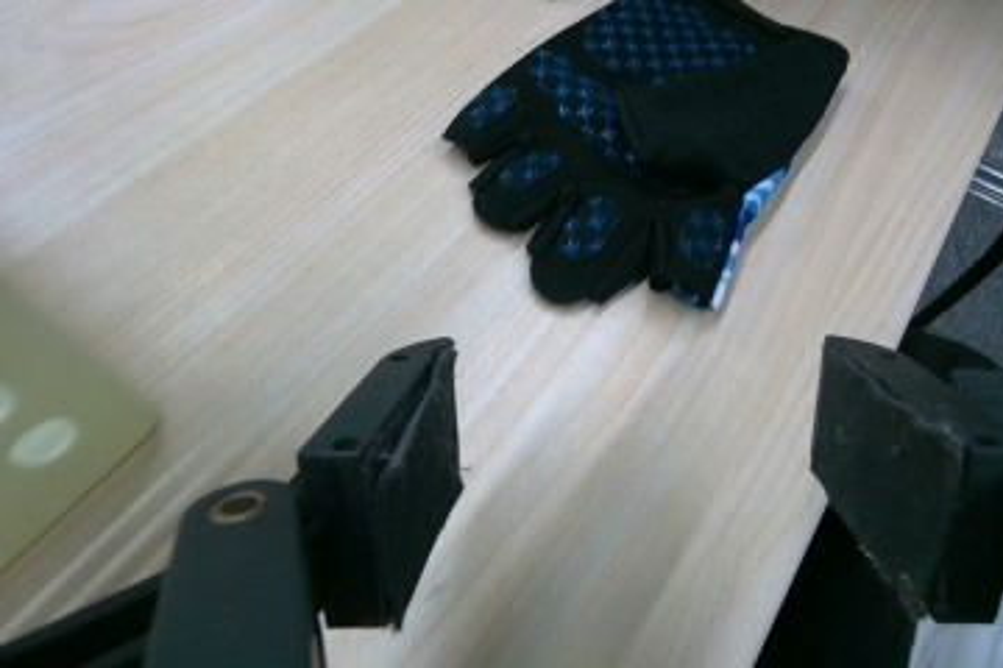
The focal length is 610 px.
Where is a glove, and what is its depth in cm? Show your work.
Location: (636, 132)
Edge pixels: (509, 72), (759, 207)
Apparent size = √((759 - 509)² + (207 - 72)²) = 284 px
Actual size ≈ 8.1 cm
Depth = focal length × actual size / apparent size = 610 × 8.1 / 284 = 17.4 cm
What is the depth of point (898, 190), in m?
0.182
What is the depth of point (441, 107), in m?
0.183
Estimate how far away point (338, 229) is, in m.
0.157
